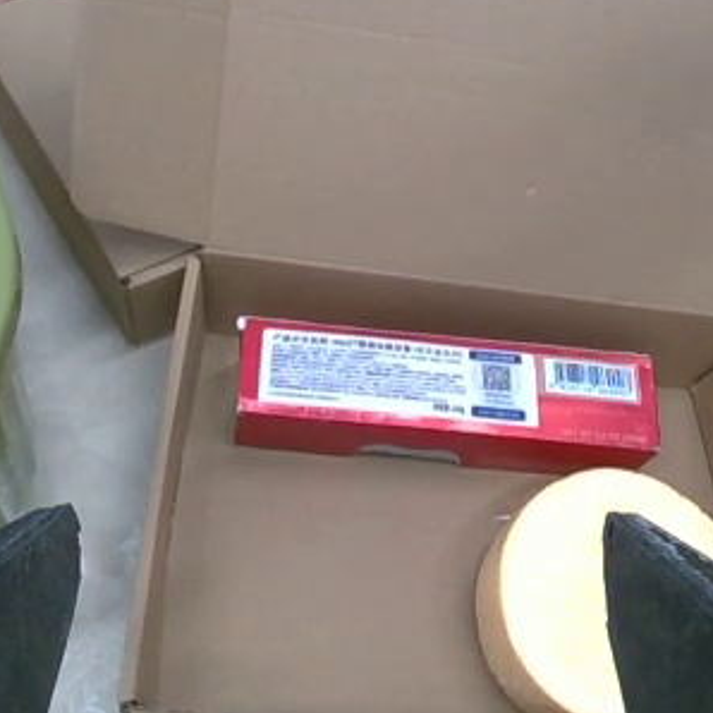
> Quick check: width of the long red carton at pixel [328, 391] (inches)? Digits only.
2.1
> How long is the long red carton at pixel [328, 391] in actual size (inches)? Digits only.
7.2
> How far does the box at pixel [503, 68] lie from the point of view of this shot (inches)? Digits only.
14.8
